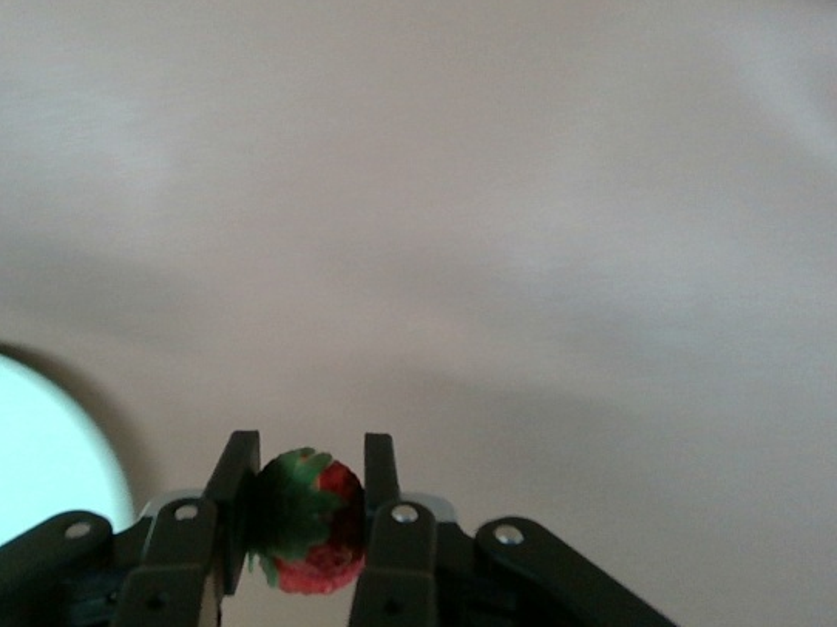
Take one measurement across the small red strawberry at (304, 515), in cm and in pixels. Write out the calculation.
True size ≈ 3.2 cm
Edges: (304, 448), (304, 593)
Apparent size = 593 − 448 = 145 px
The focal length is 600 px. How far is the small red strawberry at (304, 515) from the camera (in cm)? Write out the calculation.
Depth = focal length × true size ÷ apparent size = 600 × 3.2 ÷ 145 = 13.2 cm
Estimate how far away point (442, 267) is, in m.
0.324
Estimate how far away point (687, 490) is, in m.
0.339
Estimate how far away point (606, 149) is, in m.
0.321
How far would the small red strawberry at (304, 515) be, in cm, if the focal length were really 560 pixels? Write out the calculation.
Depth = focal length × true size ÷ apparent size = 560 × 3.2 ÷ 145 = 12.4 cm
